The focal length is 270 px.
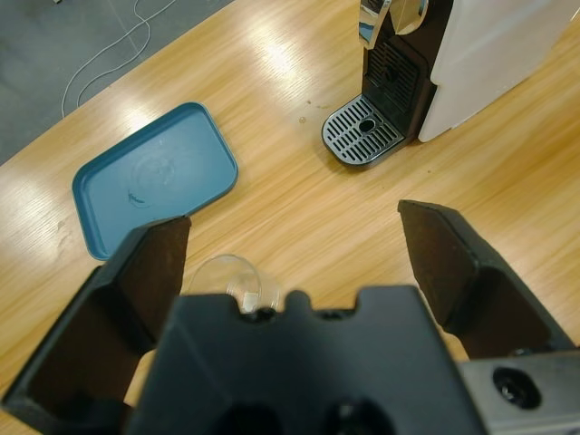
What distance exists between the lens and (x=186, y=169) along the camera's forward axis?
389 millimetres

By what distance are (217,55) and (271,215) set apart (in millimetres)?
296

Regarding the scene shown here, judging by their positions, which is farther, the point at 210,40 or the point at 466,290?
the point at 210,40

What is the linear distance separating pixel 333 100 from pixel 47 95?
2.214m

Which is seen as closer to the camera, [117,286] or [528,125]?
[117,286]

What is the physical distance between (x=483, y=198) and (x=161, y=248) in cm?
33.8

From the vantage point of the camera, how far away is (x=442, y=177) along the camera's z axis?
12.61 inches

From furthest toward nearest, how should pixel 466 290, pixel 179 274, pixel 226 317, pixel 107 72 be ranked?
pixel 107 72 > pixel 179 274 > pixel 466 290 > pixel 226 317

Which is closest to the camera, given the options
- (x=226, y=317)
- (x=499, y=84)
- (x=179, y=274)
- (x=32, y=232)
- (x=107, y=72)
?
(x=226, y=317)

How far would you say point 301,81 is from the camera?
0.394 m

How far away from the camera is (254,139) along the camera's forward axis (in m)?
0.383

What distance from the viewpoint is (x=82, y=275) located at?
0.375m

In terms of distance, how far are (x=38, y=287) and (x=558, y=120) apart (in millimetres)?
724

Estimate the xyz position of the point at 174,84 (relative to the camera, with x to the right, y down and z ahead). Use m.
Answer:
(-0.198, -0.245, 0.437)

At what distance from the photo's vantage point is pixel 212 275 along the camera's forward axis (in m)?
0.339

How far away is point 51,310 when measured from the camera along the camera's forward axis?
0.371 metres

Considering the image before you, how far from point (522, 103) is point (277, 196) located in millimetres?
324

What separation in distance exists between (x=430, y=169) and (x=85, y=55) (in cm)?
231.8

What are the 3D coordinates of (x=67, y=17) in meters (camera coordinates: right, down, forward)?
(-1.667, -1.585, 1.864)

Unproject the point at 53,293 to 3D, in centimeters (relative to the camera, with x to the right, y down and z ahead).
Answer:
(-34.6, 8.3, 37.7)

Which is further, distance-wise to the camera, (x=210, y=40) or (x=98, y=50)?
(x=98, y=50)

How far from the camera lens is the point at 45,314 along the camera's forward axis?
370 mm

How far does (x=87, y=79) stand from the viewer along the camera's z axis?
1.633 m
